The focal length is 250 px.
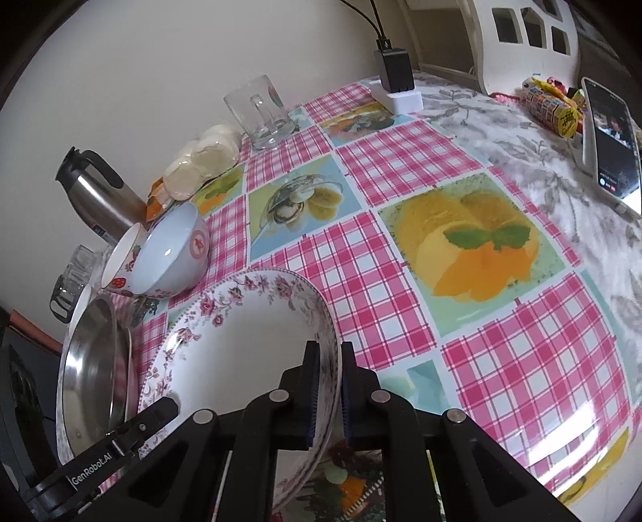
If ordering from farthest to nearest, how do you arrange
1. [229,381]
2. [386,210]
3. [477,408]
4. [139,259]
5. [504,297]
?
1. [139,259]
2. [386,210]
3. [229,381]
4. [504,297]
5. [477,408]

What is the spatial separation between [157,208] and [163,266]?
234mm

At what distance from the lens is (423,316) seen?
14.3 centimetres

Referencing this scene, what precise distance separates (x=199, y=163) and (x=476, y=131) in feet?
1.349

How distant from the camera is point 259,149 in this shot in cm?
37.3

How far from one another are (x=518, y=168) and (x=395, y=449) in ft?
0.834

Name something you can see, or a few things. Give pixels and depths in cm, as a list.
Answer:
- checked tablecloth [360,282]: 17.2 cm

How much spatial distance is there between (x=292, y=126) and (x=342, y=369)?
401 mm

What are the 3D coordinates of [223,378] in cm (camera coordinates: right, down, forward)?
(-7.8, 7.3, 16.8)

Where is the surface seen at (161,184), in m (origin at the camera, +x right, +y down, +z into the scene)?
(-0.348, -0.210, 0.411)

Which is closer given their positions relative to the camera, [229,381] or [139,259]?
[229,381]

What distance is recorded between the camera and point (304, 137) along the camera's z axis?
324mm

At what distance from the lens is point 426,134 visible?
23.1 centimetres

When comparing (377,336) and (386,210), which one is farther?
(386,210)

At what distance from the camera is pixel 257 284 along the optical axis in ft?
0.573

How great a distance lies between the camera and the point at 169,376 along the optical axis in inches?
6.71

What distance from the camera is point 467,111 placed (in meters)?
0.233

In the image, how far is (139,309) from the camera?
0.280m
